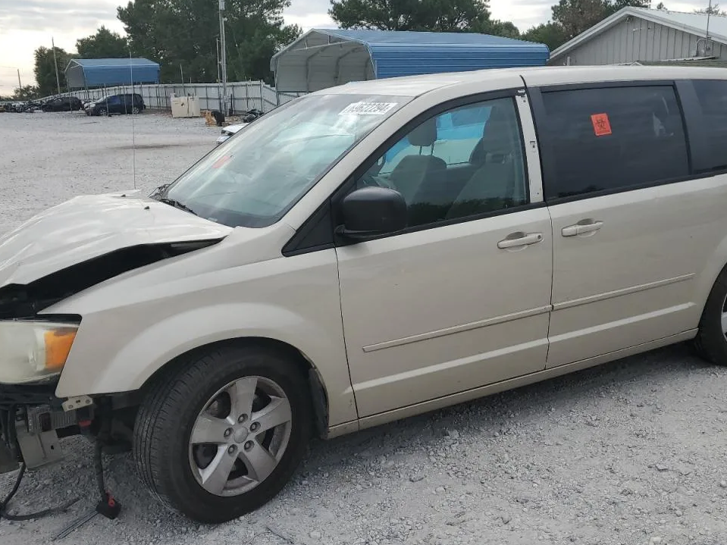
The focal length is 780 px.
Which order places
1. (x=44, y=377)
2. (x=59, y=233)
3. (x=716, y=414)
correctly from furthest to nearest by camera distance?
(x=716, y=414), (x=59, y=233), (x=44, y=377)

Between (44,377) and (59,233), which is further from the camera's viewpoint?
(59,233)

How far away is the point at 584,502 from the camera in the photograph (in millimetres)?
3283

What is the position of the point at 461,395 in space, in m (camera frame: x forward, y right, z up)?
(3.74, 0.48, -0.60)

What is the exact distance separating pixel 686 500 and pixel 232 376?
6.57 feet

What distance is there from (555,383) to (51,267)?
2898 millimetres

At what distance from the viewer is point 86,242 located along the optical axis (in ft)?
10.4

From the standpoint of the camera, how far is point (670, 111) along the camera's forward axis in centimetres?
428

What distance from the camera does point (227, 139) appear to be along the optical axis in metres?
4.66

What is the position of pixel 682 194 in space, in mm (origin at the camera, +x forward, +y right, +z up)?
(4188, 1753, 430)

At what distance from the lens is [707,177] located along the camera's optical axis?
14.1 ft

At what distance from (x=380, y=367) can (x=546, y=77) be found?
5.67 ft

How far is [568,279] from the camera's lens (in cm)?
386

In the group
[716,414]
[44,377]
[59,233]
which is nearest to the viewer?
[44,377]

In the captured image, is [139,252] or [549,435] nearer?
[139,252]

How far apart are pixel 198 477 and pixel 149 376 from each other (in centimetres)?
48

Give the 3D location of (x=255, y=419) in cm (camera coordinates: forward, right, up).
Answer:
(323, -45, -61)

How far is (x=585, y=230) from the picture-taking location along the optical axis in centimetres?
387

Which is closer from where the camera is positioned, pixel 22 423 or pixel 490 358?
pixel 22 423

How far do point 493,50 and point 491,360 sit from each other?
71.1ft

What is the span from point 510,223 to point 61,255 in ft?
6.48

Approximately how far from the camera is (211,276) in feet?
10.2

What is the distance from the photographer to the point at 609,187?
399 cm
